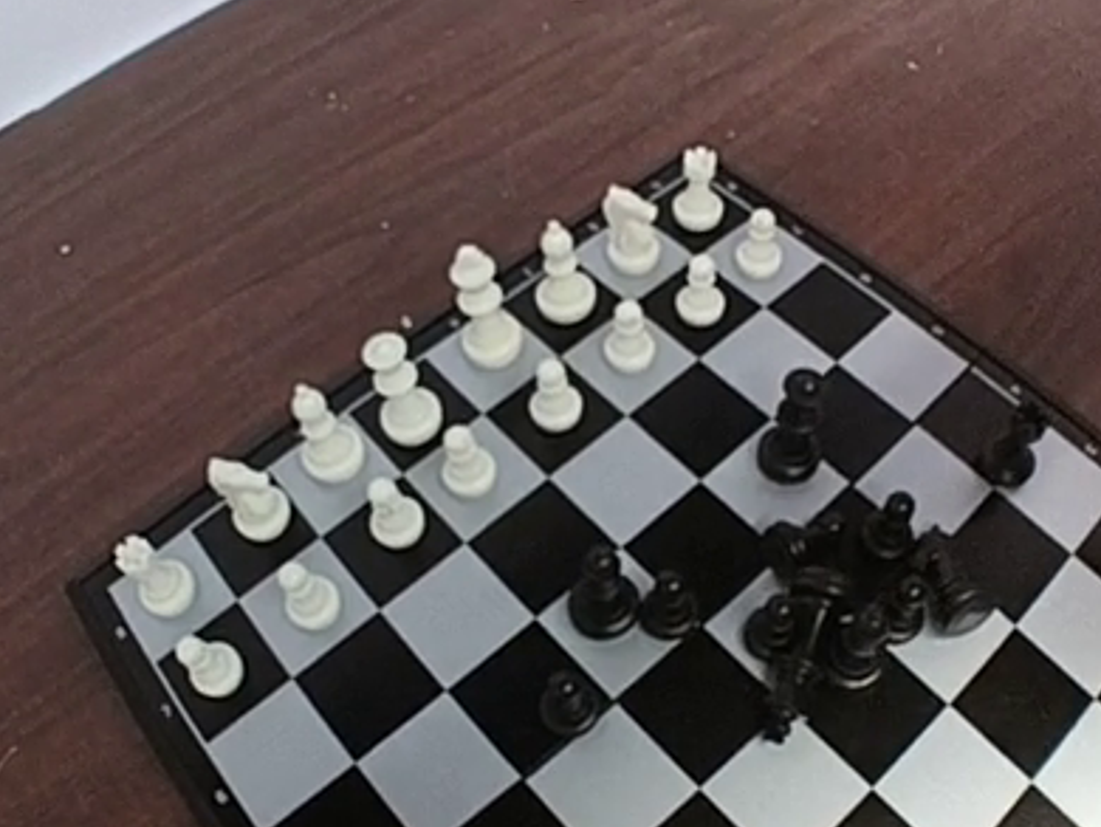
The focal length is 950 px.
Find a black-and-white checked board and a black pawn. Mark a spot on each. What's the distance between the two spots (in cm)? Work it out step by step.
Black-and-white checked board: pixel (995, 794), depth ~ 21.5 cm
Black pawn: pixel (605, 602), depth ~ 24.8 cm
Difference in the image plane ~ 11.1 cm
Depth difference = 24.8 - 21.5 = 3.3 cm
Distance = sqrt(difference in the image plane**2 + depth difference**2) = sqrt(11.1**2 + 3.3**2) = 11.6 cm
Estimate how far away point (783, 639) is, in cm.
23.6
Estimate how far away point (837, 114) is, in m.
0.384
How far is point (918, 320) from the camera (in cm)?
30.0
